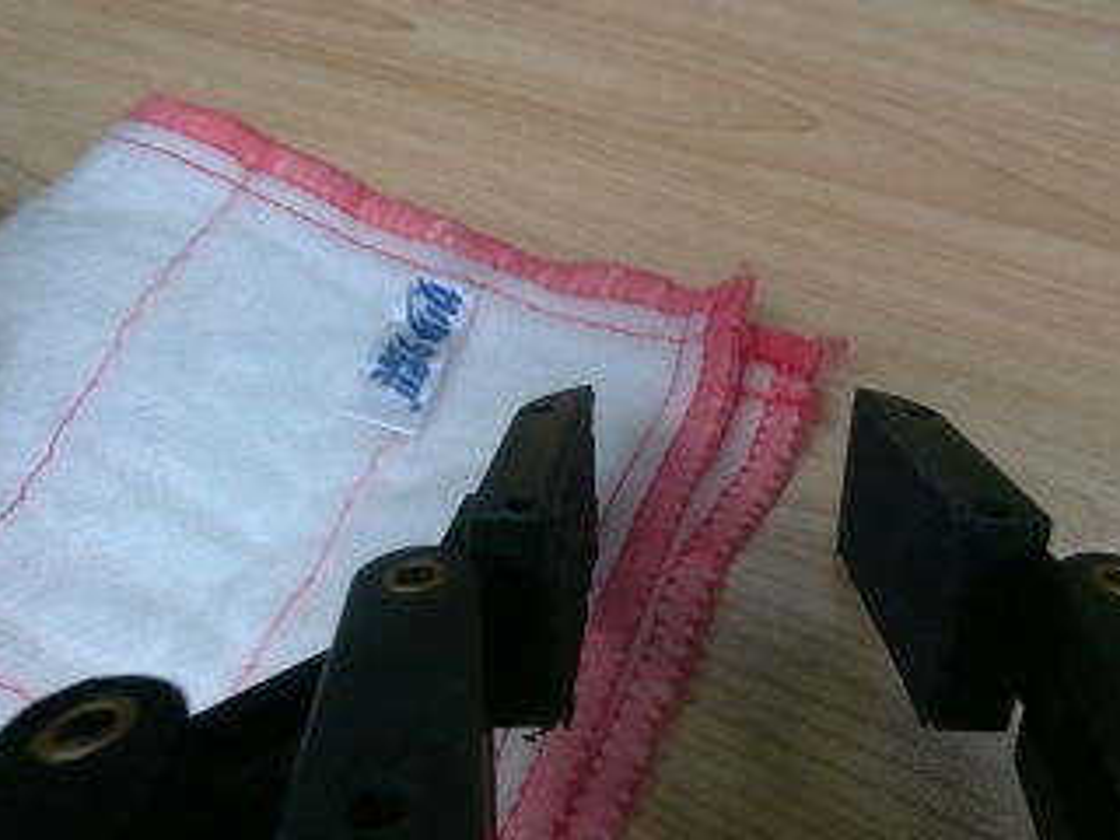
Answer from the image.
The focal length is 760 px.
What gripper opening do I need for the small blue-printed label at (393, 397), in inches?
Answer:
Around 0.4in, I'd say.
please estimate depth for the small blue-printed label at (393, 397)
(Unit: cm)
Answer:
It's about 12.0cm away.
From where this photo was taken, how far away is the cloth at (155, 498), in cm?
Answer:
I'd say 11.2cm.
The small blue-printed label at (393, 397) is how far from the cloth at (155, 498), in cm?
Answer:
Estimated: 3.7cm.
